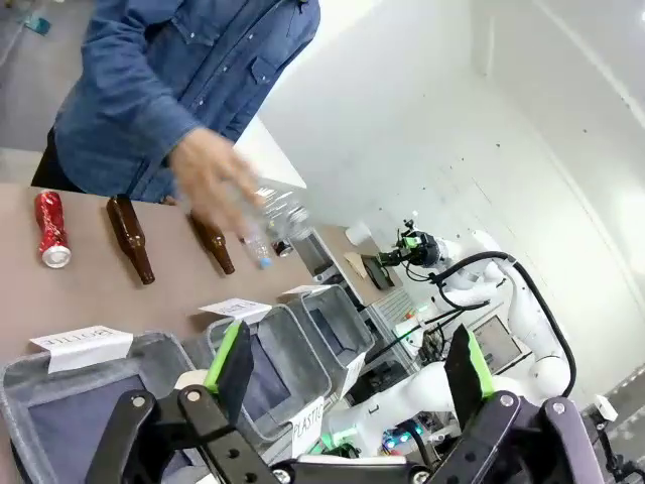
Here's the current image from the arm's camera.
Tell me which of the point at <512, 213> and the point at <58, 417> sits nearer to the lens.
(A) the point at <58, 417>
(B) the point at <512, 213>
(A)
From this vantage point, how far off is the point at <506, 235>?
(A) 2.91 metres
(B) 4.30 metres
(A)
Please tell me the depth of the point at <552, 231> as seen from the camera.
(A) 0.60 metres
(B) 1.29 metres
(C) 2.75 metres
(C)
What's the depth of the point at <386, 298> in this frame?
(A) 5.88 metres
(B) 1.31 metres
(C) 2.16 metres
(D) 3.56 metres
(C)
